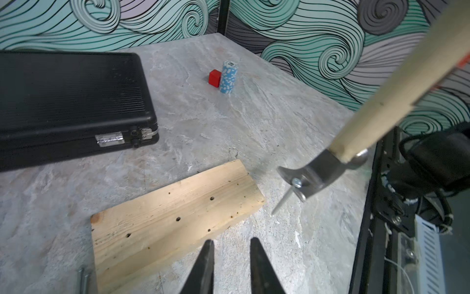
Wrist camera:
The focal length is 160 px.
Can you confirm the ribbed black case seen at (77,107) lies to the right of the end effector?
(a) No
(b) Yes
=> a
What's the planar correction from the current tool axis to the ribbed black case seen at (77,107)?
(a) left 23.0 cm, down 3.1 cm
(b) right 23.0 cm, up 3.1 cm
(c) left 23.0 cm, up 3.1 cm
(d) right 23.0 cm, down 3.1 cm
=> c
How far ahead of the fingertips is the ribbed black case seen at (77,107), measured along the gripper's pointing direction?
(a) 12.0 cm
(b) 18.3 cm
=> b
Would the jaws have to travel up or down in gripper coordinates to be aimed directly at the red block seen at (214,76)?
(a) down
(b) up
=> b
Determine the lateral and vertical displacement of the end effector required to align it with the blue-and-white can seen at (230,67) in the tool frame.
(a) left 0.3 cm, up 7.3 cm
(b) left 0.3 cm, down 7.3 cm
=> a
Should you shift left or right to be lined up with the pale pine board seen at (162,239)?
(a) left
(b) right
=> a
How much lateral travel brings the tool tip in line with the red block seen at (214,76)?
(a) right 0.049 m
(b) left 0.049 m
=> b
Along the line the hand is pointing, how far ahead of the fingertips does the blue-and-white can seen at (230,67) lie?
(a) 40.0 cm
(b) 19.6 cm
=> a
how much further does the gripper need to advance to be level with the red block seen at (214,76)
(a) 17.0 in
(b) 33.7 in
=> a
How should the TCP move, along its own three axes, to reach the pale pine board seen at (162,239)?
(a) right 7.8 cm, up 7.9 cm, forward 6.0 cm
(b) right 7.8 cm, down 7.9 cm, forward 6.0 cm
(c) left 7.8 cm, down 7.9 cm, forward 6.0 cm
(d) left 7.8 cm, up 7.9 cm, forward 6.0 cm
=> c
